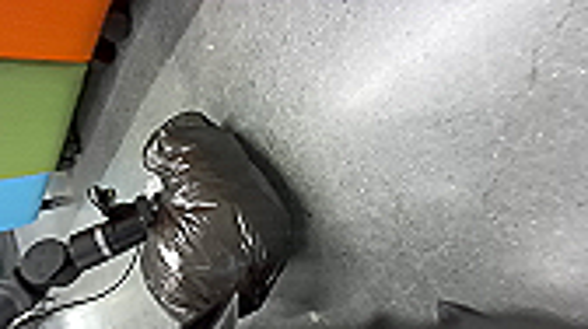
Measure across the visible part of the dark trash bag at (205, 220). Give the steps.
Actual span ≈ 18.3 cm
Endpoints: (160, 219), (289, 223)
Span in the image = √((289 - 160)² + (223 - 219)²) = 129 px
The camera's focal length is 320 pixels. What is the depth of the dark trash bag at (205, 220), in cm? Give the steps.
Distance from the camera = focal length · actual span / span in the image = 320 · 18.3 / 129 = 45.4 cm
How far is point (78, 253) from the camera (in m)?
0.475
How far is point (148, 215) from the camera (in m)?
0.480
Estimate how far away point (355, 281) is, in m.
0.447
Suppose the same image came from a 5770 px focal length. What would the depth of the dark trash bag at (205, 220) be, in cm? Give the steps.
Distance from the camera = focal length · actual span / span in the image = 5770 · 18.3 / 129 = 818.5 cm
